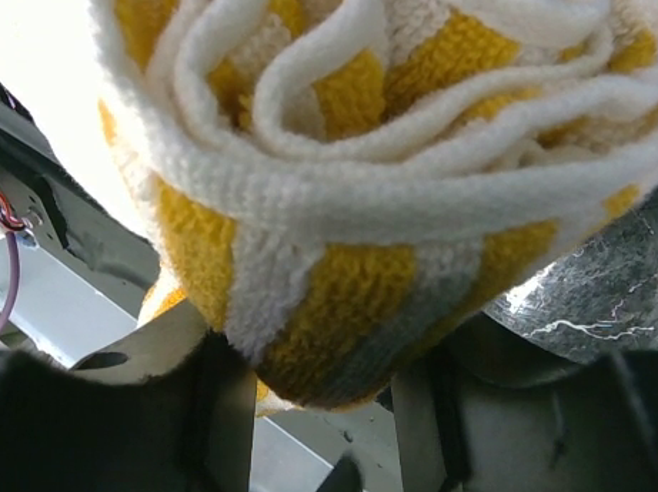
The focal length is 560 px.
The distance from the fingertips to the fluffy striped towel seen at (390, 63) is 8.4 cm.
